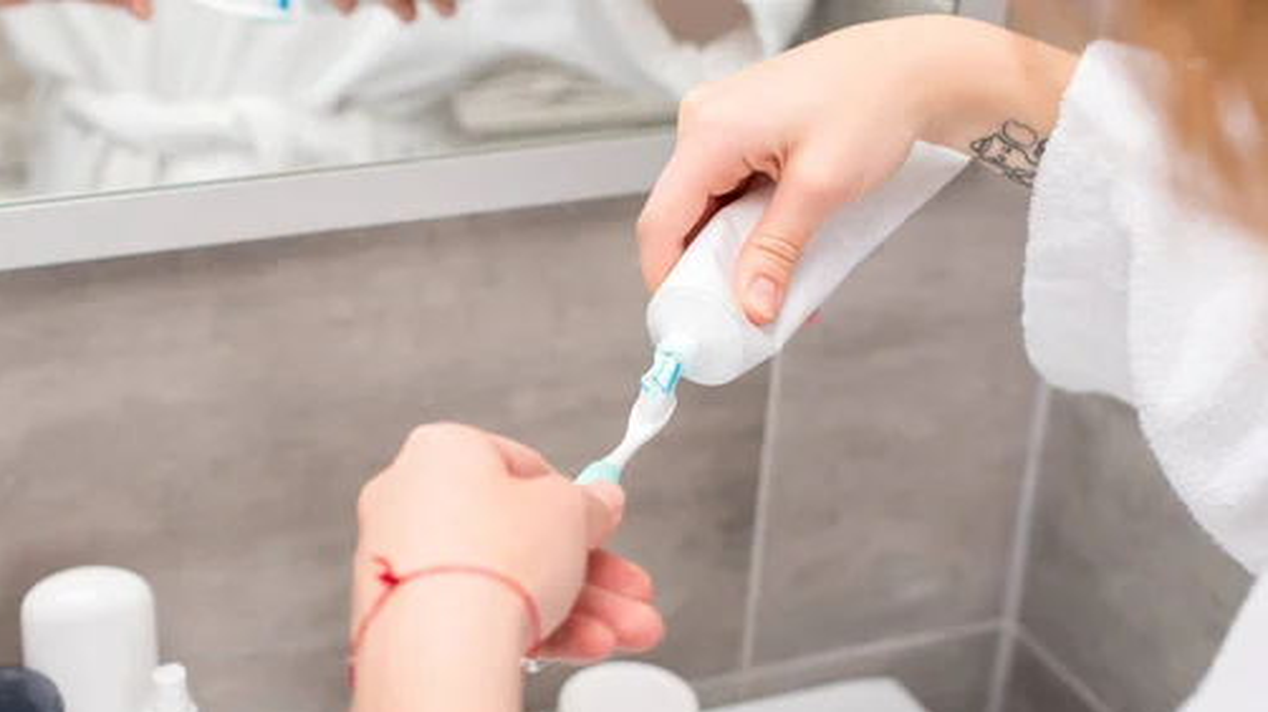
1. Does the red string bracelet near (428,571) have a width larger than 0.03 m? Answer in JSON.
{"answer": true}
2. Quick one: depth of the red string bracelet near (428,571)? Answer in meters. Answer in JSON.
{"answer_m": 0.890}
